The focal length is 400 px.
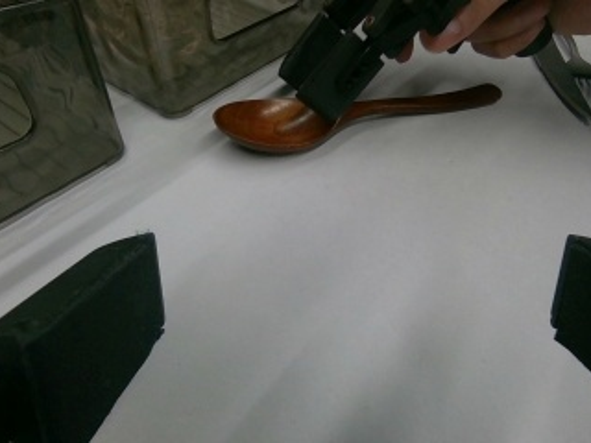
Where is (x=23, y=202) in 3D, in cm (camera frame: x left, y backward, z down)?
(11.6, -17.9, -0.8)

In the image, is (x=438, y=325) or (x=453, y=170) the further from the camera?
(x=453, y=170)

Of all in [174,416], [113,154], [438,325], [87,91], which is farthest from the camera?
[113,154]

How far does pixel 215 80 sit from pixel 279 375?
0.171 metres

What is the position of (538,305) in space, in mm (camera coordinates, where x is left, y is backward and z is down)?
(-102, -160, 35)

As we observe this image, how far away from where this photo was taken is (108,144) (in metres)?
0.199

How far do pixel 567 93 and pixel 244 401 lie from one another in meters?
0.283

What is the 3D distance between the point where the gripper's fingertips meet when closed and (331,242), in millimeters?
67

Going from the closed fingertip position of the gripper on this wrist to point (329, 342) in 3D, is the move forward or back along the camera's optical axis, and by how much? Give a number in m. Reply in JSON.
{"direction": "forward", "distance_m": 0.037}

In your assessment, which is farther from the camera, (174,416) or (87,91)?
(87,91)

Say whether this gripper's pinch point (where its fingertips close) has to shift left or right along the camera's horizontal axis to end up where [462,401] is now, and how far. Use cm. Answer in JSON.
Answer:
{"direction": "right", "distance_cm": 4.1}

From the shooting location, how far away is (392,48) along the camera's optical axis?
182 millimetres

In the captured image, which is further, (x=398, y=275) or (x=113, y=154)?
(x=113, y=154)

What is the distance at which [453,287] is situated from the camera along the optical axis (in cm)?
16.6

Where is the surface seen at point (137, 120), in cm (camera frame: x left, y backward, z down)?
(8.8, -23.1, -5.7)

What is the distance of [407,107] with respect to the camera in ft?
0.773

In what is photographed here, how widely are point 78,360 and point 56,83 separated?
0.141 meters

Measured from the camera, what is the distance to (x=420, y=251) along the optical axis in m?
0.177

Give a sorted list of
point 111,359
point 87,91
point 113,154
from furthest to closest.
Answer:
point 113,154 → point 87,91 → point 111,359

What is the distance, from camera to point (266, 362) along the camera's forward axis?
144mm

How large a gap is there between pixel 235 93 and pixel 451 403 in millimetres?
203

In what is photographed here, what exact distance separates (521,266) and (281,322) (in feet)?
0.359

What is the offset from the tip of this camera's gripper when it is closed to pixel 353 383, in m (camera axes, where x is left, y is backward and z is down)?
(-0.004, -0.027, 0.049)

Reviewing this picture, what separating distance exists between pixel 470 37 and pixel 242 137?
14.0 cm

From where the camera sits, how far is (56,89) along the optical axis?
0.544 ft

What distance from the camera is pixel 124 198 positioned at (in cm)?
19.4

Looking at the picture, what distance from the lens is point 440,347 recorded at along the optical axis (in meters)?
0.148
